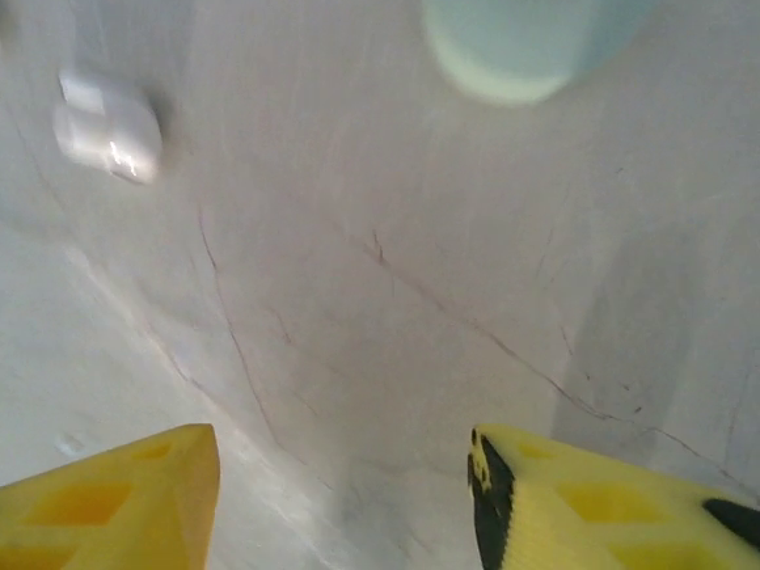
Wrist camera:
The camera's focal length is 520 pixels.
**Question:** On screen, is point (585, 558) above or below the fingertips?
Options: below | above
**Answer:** below

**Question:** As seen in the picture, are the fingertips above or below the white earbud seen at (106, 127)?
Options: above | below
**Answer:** below

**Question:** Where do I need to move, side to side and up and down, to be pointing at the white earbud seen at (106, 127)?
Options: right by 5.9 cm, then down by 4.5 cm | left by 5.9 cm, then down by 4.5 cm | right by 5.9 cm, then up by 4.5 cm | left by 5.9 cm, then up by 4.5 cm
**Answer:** left by 5.9 cm, then up by 4.5 cm

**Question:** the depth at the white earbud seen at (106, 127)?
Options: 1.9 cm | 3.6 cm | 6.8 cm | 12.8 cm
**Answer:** 12.8 cm

